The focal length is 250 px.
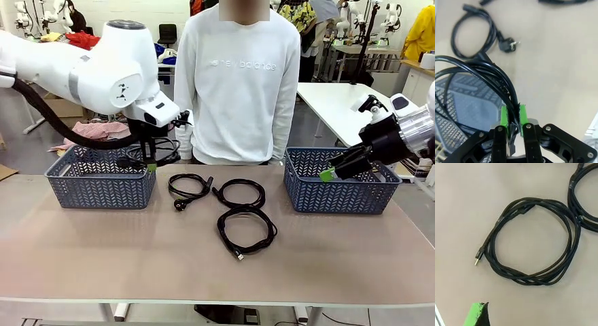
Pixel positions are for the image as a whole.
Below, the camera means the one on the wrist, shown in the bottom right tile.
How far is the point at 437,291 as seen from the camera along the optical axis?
0.449 meters

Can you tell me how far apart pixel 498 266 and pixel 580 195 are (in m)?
0.206

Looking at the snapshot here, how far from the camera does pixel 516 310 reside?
1.306 feet

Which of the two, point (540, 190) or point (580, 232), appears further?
point (540, 190)

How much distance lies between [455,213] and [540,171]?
0.656ft

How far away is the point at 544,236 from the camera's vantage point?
1.440ft

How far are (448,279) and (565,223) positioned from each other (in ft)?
0.791

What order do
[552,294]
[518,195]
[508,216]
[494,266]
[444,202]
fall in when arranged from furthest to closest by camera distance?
[444,202], [518,195], [508,216], [494,266], [552,294]

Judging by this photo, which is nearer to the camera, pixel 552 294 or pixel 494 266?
pixel 552 294

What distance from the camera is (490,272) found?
43.6cm

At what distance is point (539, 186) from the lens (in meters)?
0.486

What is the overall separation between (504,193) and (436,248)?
181 millimetres

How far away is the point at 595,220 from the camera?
1.367 feet

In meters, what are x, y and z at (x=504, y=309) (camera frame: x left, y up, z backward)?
(0.021, -0.109, -0.404)

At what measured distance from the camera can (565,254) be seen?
0.401 metres

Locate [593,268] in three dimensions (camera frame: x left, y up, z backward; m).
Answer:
(-0.128, -0.041, -0.393)

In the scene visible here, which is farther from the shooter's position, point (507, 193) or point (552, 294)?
point (507, 193)

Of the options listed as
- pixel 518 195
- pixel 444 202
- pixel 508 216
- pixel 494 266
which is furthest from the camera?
pixel 444 202

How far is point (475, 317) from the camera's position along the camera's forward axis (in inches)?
5.03

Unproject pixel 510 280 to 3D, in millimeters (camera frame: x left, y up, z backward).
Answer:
(11, -63, -422)

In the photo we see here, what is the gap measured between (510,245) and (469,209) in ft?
0.416

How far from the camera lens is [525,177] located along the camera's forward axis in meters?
0.504
